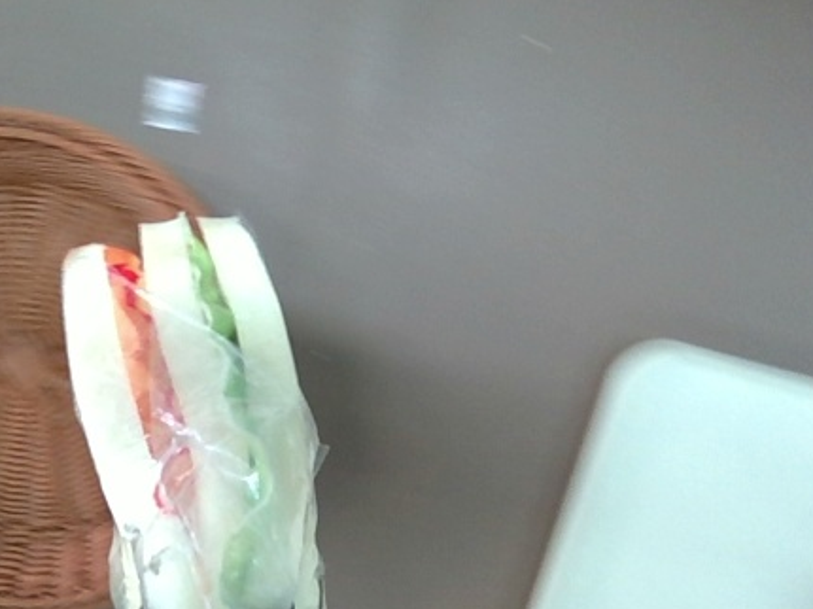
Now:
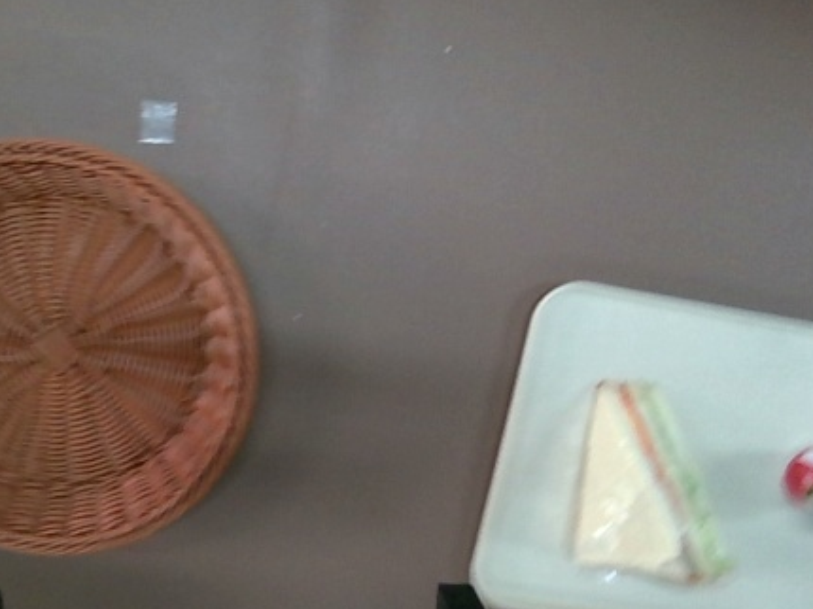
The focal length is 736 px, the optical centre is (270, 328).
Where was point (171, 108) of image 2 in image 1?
[187, 88]
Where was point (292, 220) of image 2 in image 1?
[324, 236]
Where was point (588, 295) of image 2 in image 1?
[685, 362]
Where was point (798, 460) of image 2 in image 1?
out of view
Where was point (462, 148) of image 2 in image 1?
[542, 166]
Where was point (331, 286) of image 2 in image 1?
[365, 321]
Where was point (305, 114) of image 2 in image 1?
[351, 108]
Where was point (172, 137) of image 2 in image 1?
[186, 122]
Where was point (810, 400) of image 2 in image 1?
out of view
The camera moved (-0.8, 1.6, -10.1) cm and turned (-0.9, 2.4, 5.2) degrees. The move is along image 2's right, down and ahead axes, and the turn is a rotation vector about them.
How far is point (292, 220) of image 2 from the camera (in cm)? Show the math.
In image 1: (324, 236)
Lens distortion: small
Without the rotation = (324, 236) rotated by (0.9, -2.4, -5.2) degrees = (284, 221)
Disparity in x = 284 − 292 = -8 px, too small to triangulate
Depth ≈ 55.0 cm
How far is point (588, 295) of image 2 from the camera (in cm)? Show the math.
In image 1: (685, 362)
Lens distortion: small
Without the rotation = (685, 362) rotated by (0.9, -2.4, -5.2) degrees = (646, 314)
Disparity in x = 646 − 588 = 58 px
Pixels from centre = 646 − 270 = 376 px
Depth = (focal length × move right − pixels from centre × move ahead) / disparity = (736 × (-0.8) − 376 × (-10.1)) / 58 = (-588.8 − (-3797.6)) / 58 = 3208.8 / 58 = 55.3 cm
